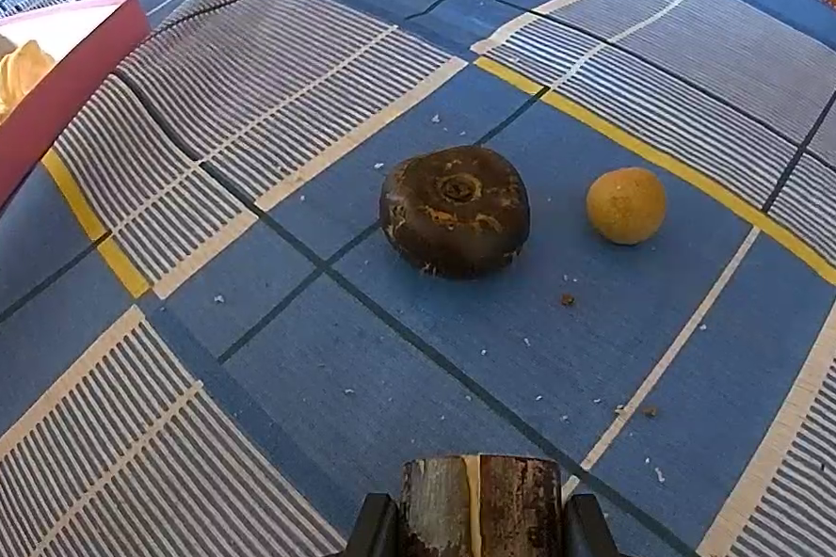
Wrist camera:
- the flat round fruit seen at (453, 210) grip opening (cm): 4.3
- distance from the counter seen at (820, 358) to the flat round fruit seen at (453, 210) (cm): 11.9
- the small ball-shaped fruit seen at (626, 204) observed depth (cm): 16.5
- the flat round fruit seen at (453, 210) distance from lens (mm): 153
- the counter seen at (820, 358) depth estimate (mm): 157
